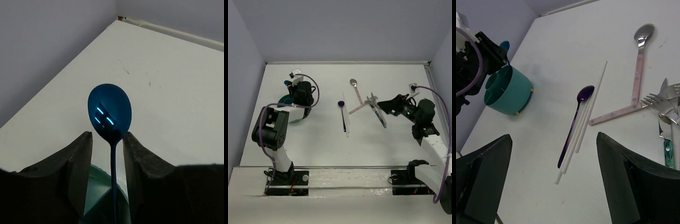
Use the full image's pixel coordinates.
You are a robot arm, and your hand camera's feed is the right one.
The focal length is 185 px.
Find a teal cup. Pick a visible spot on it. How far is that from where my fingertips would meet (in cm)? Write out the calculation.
Where the fingertips would meet: pixel (553, 137), depth ≈ 14.9 cm
Teal cup: pixel (509, 90), depth ≈ 52.5 cm
Ahead = object depth - fingertip depth = 52.5 - 14.9 = 37.6 cm
Right of the fingertips ≈ -14.1 cm
Down from the fingertips ≈ -8.4 cm
Distance = sqrt(ahead^2 + right^2 + down^2) = sqrt(37.6^2 + (-14.1)^2 + (-8.4)^2) = 41.0 cm
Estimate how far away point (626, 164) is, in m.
0.08
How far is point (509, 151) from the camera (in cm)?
14.1
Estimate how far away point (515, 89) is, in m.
0.54
